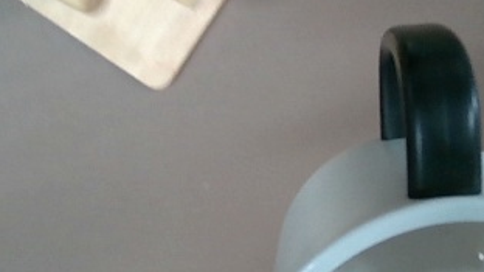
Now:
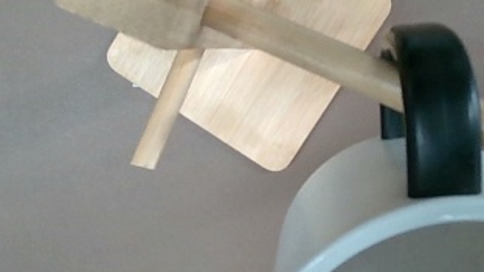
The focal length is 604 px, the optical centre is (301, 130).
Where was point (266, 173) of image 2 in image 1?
[148, 90]
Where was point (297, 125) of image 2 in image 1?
[176, 45]
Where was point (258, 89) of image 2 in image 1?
[138, 9]
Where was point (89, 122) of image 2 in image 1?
out of view
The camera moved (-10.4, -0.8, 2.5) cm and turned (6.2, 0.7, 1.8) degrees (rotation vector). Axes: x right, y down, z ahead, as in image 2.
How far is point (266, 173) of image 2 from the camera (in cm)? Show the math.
Match in image 1: (148, 90)
Lens distortion: small
With the camera's turn undone = (148, 90) rotated by (-6.2, -0.7, -1.8) degrees = (140, 160)
Shift in x = 140 - 266 = -126 px
Pixels from centre = 140 - 301 = -161 px
Depth = (focal length × move right - pixels from centre × move ahead) / shift = (604 × (-10.4) - (-161) × 2.5) / (-126) = (-6281.6 - (-402.5)) / (-126) = -5879.1 / (-126) = 46.7 cm
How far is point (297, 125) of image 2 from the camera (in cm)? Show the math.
Match in image 1: (176, 45)
Lens distortion: small
With the camera's turn undone = (176, 45) rotated by (-6.2, -0.7, -1.8) degrees = (168, 115)
Shift in x = 168 - 297 = -129 px
Pixels from centre = 168 - 301 = -133 px
Depth = (focal length × move right - pixels from centre × move ahead) / shift = (604 × (-10.4) - (-133) × 2.5) / (-129) = (-6281.6 - (-332.5)) / (-129) = -5949.1 / (-129) = 46.1 cm
